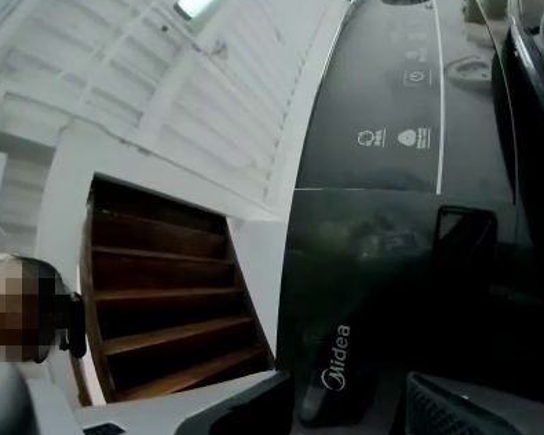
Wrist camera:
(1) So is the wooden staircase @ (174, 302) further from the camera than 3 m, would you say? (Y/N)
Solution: N
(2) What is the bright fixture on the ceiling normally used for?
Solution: It is normally used to light up the room.
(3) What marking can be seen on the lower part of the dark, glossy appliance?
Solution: It has the brand name "Midea" in light-coloured lettering beside a round logo.
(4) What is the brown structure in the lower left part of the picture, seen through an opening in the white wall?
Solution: A wooden staircase
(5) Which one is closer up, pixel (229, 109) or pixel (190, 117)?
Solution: pixel (190, 117)
